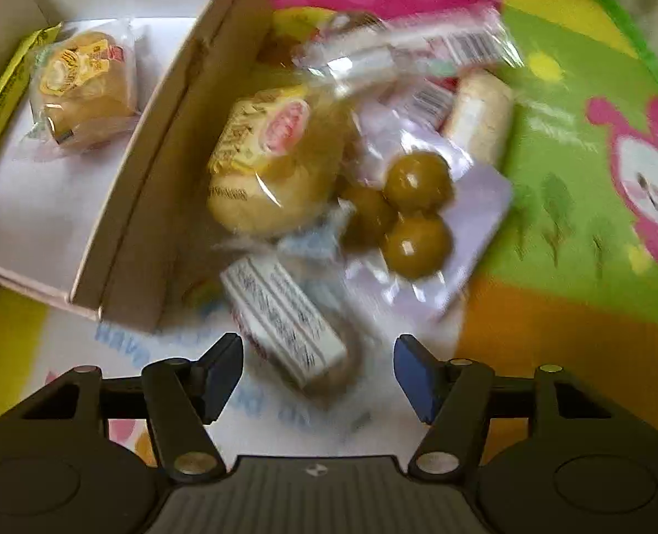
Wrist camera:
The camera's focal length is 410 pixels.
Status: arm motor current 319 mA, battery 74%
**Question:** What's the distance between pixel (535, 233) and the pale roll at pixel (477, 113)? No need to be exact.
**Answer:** 59 millimetres

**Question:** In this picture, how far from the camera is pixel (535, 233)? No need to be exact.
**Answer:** 164 millimetres

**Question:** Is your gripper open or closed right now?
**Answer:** It's open.

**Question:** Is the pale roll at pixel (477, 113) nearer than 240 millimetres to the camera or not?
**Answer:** yes

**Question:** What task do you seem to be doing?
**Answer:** I seem to be picking up packaged snacks, probably to sort them into or out of the box beside them.

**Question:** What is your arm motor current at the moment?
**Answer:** 319 mA

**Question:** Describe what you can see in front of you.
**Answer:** Several snacks in clear wrappers, including round brown ones in a pack, lie on a colorful cartoon-printed mat next to an open box with another wrapped snack inside, with my black gripper at the bottom.

